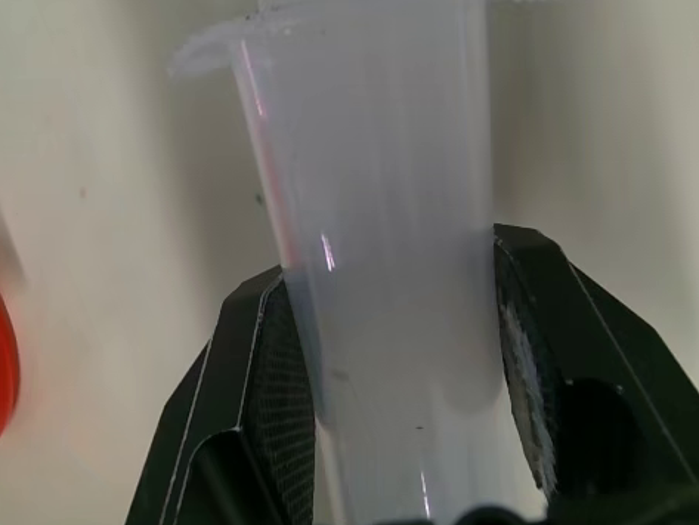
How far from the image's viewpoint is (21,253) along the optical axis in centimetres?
15.2

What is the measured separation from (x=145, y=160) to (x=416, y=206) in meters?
0.08

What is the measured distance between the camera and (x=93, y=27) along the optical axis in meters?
0.12

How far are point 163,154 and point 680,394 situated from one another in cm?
10.6

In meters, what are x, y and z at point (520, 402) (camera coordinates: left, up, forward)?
(-0.024, -0.019, 0.081)

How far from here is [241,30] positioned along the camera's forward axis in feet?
0.23

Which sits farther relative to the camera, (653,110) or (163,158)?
(163,158)

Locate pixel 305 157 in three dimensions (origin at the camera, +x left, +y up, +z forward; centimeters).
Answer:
(0.6, 1.4, 7.7)

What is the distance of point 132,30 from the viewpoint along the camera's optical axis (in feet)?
0.40

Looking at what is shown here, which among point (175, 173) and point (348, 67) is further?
point (175, 173)

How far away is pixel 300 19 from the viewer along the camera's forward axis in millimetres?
70

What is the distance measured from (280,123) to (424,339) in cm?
3.7

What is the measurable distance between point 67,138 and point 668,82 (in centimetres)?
12.7

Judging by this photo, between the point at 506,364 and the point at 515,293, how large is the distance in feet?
0.05

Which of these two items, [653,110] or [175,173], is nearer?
[653,110]

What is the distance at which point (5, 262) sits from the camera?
156 mm

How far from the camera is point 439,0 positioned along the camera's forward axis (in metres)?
0.07

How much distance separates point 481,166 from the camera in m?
0.08

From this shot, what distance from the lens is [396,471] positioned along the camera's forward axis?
0.09 meters

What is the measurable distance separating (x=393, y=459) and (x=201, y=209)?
0.07 metres

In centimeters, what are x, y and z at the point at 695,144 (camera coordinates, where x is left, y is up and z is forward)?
(-5.5, 1.9, 9.2)
